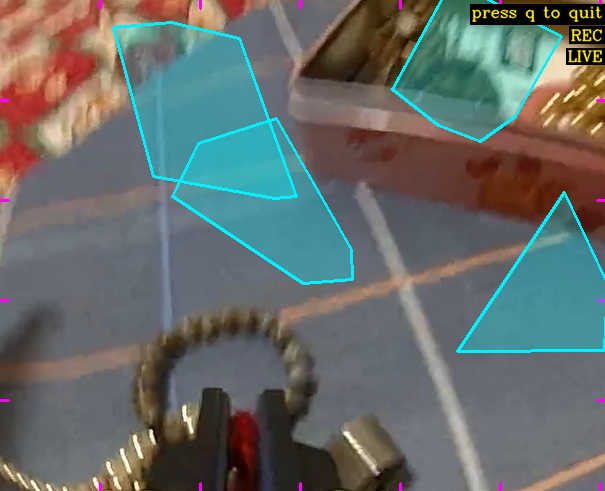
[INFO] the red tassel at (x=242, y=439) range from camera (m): 0.109
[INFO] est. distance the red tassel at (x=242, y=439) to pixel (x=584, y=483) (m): 0.105
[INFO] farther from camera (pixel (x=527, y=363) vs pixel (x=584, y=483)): pixel (x=527, y=363)
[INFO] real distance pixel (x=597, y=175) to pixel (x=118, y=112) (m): 0.264
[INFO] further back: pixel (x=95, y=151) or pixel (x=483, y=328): pixel (x=95, y=151)
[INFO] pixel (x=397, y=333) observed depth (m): 0.175
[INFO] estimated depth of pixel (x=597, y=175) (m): 0.169
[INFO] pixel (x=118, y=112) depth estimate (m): 0.299
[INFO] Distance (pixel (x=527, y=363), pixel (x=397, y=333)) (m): 0.047
